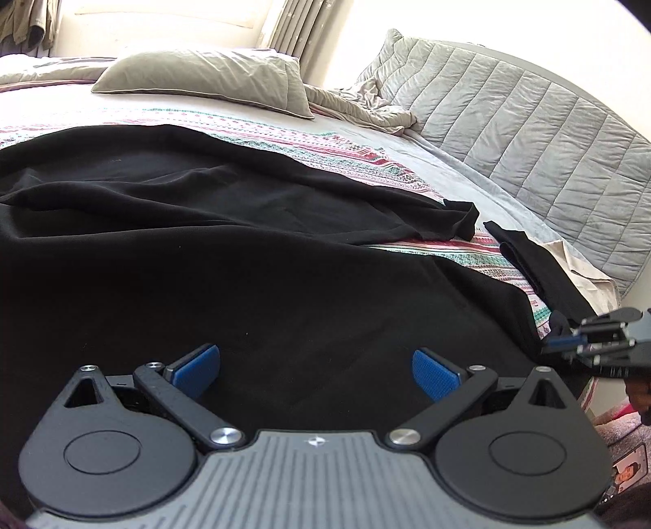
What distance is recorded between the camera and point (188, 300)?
16.0 cm

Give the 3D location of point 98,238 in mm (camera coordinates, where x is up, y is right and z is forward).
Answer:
(24, -130, 145)

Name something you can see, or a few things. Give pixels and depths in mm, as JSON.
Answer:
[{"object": "quilted grey headboard", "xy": [529, 134], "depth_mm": 837}, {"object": "folded black garment", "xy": [541, 273], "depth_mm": 453}, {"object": "grey pillow", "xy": [204, 77], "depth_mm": 639}, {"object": "beige cloth", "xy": [570, 260], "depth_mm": 646}, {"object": "patterned bedspread", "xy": [358, 155], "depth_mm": 634}]

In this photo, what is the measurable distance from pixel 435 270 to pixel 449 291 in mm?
27

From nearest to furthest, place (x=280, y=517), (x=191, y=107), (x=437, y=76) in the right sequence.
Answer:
(x=280, y=517)
(x=191, y=107)
(x=437, y=76)

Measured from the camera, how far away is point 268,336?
0.166 m

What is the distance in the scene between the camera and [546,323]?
34.2 centimetres

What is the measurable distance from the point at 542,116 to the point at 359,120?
76.5 centimetres

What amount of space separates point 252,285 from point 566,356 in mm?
289

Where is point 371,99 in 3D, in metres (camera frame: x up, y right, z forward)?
(0.924, 0.283, 1.354)

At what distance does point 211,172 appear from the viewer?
0.958ft

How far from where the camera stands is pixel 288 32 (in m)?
1.783

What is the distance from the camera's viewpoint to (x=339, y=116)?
41.74 inches

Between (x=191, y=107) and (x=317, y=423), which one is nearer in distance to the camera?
(x=317, y=423)

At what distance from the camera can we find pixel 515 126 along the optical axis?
876 mm

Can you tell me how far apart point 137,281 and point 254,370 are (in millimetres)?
84

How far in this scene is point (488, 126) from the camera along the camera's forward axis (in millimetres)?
964

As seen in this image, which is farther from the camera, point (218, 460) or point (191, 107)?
point (191, 107)
